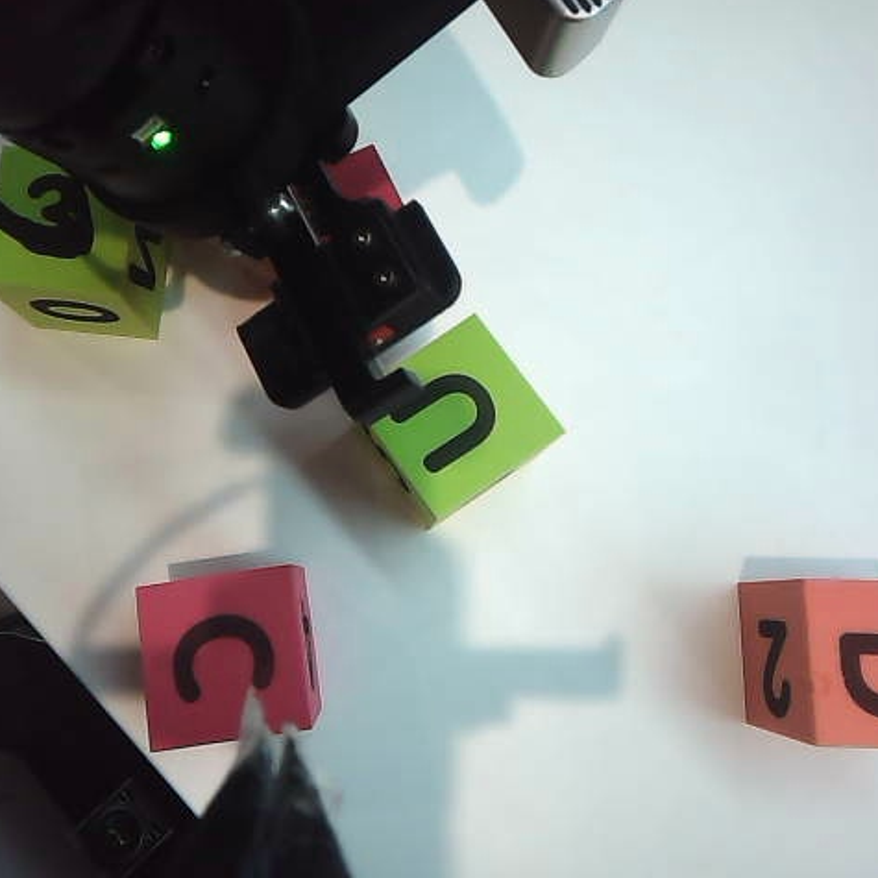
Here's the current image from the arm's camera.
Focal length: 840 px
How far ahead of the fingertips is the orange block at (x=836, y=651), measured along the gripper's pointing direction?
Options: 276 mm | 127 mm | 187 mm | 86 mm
127 mm
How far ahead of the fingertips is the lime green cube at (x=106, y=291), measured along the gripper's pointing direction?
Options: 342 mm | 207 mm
207 mm
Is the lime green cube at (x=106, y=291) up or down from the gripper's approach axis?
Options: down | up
down
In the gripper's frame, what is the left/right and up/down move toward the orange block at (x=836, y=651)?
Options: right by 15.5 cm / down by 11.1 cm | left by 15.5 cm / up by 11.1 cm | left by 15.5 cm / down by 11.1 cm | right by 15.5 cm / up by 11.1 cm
right by 15.5 cm / down by 11.1 cm
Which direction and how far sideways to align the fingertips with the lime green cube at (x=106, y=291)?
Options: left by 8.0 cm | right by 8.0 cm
left by 8.0 cm
